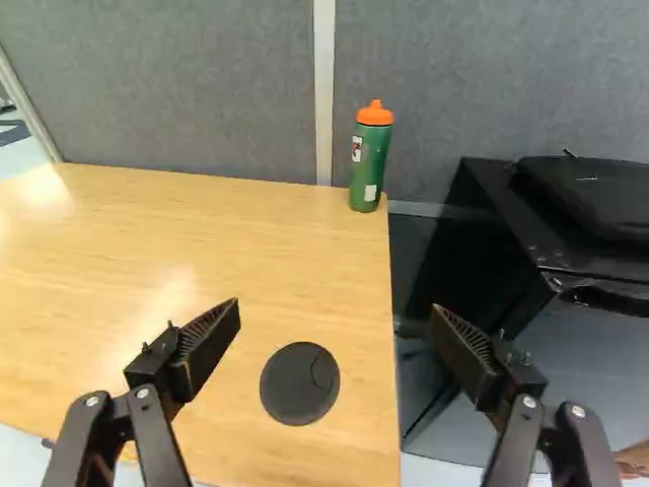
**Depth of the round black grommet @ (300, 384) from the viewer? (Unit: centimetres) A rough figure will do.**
Approx. 28 centimetres

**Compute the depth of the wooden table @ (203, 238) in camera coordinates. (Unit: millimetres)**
Approx. 476 millimetres

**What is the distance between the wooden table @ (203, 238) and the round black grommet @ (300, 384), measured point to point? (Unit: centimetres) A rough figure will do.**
Approx. 35 centimetres

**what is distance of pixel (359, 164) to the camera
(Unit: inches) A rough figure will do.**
Approx. 20 inches

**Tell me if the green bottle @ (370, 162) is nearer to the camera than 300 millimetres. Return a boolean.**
False

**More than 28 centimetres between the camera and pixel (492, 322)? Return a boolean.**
True

